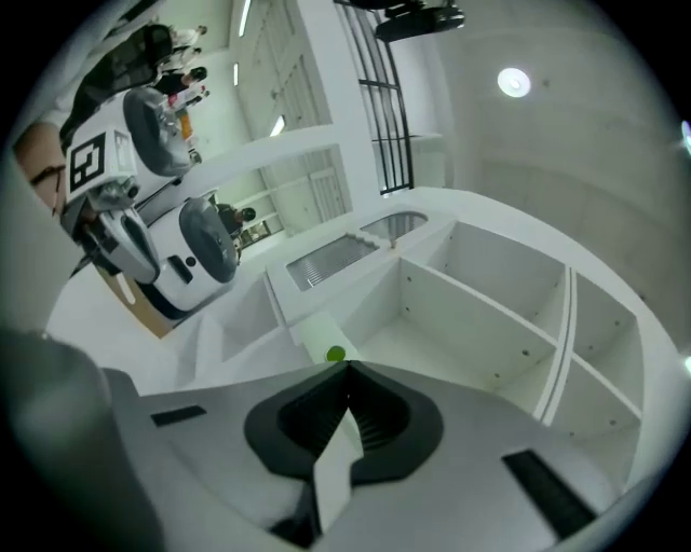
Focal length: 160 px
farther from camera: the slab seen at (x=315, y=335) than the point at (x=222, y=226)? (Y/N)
N.
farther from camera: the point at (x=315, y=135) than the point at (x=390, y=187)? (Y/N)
N.
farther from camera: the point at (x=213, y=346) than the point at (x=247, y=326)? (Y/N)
N.
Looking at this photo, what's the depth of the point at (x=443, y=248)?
53.3 centimetres.
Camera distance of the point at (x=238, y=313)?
50.5 centimetres.
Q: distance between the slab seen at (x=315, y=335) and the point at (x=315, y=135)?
186.2 centimetres.
